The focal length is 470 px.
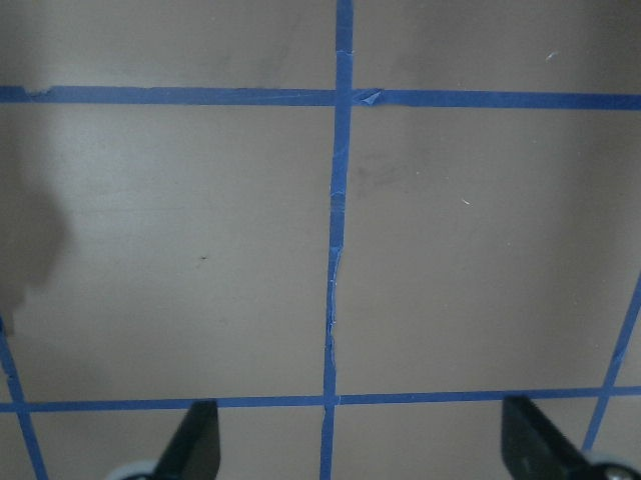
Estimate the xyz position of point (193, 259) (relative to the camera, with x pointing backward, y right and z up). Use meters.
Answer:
(-0.321, -0.088, -0.012)

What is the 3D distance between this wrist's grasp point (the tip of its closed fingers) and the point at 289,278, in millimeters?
178

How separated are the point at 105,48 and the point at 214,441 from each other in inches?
9.06

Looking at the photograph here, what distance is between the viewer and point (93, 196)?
29.9cm

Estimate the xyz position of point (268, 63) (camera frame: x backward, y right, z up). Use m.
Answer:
(-0.274, -0.031, 0.105)

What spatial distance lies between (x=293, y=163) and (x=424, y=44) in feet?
0.35

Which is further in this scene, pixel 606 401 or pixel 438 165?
pixel 606 401

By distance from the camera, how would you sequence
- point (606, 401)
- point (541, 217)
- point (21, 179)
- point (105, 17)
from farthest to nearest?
point (606, 401), point (541, 217), point (21, 179), point (105, 17)

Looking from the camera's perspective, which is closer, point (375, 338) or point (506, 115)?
point (506, 115)

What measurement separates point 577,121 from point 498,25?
83 mm

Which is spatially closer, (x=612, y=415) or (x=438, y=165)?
(x=438, y=165)

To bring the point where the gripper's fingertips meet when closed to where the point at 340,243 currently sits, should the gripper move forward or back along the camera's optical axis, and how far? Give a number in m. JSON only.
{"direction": "forward", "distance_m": 0.163}

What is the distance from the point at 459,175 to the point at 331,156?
0.09 metres

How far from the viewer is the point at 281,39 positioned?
27.0 centimetres

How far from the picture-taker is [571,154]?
0.31m

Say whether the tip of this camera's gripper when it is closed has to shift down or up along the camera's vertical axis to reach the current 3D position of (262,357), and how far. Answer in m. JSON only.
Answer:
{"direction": "down", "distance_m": 0.031}

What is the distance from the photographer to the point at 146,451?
388 mm

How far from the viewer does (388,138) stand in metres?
0.30

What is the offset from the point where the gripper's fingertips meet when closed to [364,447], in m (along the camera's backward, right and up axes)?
(-0.241, 0.024, -0.121)

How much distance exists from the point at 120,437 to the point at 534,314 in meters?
0.34

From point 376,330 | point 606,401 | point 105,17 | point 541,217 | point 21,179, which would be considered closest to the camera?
point 105,17

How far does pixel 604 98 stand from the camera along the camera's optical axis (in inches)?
11.61

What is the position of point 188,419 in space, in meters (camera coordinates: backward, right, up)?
(-0.132, -0.038, -0.051)

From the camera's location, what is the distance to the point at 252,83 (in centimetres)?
27.8

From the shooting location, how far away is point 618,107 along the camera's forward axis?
0.976ft

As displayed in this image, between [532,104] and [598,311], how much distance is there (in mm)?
176

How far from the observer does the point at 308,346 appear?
35.6cm
